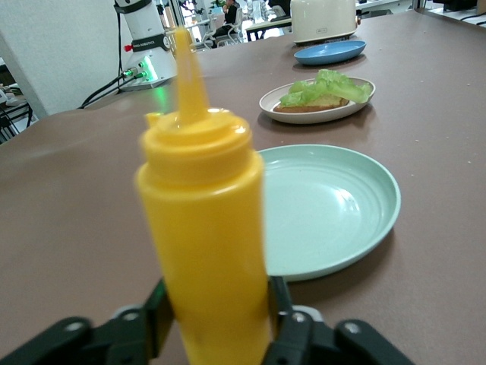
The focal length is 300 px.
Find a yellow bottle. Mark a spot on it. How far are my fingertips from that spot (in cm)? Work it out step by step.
Where the fingertips would meet: at (225, 290), depth ≈ 16.4 cm
Yellow bottle: at (200, 178), depth ≈ 9.7 cm
Forward = object depth - fingertip depth = 9.7 - 16.4 = -6.7 cm
Right of the fingertips ≈ -0.4 cm
Down from the fingertips ≈ -6.2 cm
Straight-line distance = sqrt(forward^2 + right^2 + down^2) = sqrt((-6.7)^2 + (-0.4)^2 + (-6.2)^2) = 9.1 cm
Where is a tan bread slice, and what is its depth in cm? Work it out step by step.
Position in the image: (328, 102)
Edges: (275, 111), (345, 98)
Apparent size = sqrt((345 - 275)^2 + (111 - 98)^2) = 71 px
True size ≈ 11.6 cm
Distance from the camera = focal length * true size / apparent size = 300 * 11.6 / 71 = 49.0 cm
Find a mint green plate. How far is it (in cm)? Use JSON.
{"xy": [332, 199], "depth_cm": 28.9}
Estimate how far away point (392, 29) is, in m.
1.036
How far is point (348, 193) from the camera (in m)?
0.290
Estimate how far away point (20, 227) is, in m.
0.374
